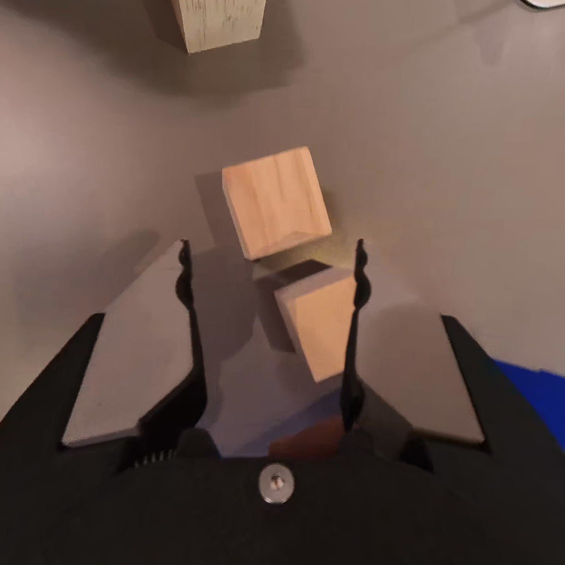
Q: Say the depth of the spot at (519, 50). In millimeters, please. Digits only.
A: 242
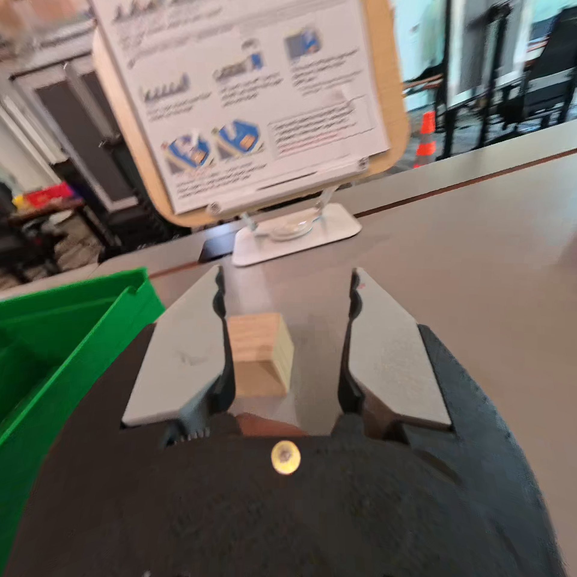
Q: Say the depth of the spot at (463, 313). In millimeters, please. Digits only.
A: 228
